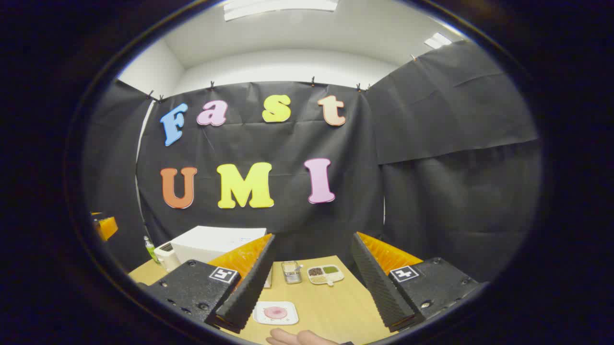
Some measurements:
<question>What's the z-distance of the surface at (192, 169) from the camera? Roughly is fine. Use a full sentence.</question>
<answer>From the viewpoint of this photo, the surface at (192, 169) is 32 in away.</answer>
<question>Is the surface at (205, 180) more than 50 in from where the picture was taken?</question>
<answer>no</answer>
<question>Distance between the surface at (256, 76) and the surface at (313, 141) please
Roughly is fine. Use a full sentence.</question>
<answer>From the surface at (256, 76) to the surface at (313, 141) it is 33 in.</answer>
